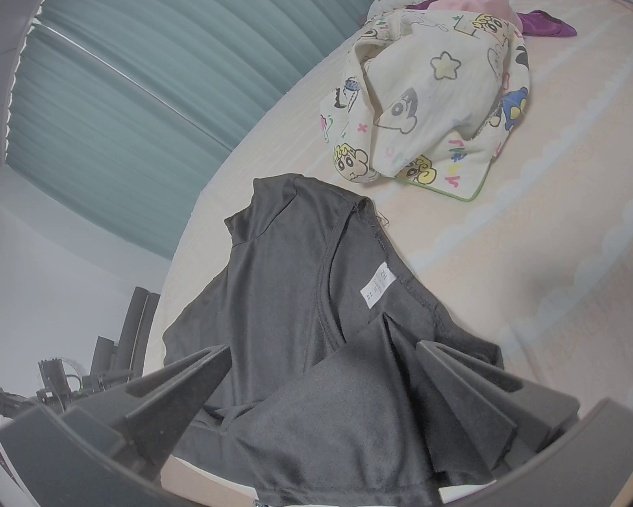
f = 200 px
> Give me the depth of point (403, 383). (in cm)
9.8
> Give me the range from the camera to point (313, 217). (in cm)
23.5
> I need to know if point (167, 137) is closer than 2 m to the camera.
Yes
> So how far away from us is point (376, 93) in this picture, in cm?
14.3
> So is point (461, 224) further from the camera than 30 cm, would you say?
No
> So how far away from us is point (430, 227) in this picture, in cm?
14.3
